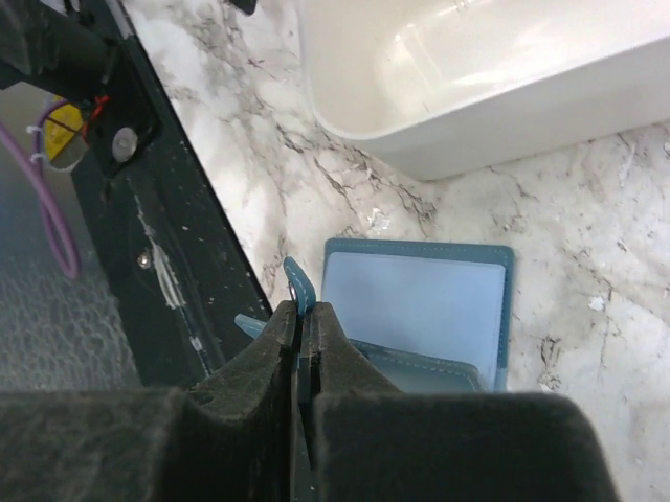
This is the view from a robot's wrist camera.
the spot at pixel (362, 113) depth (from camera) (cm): 25.3
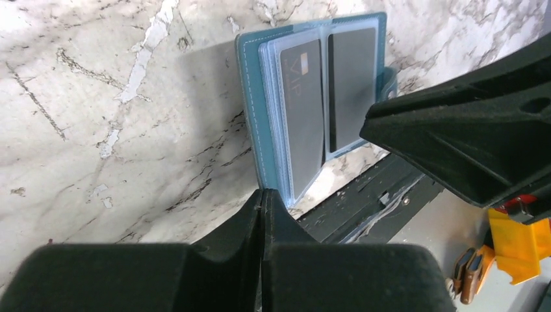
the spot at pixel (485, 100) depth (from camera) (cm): 13.3
